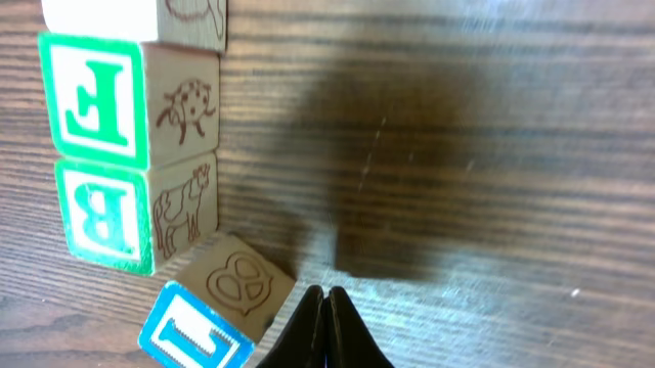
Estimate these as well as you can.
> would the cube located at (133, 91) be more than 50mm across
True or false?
False
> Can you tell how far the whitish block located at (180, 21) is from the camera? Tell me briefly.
Estimated at 76mm.
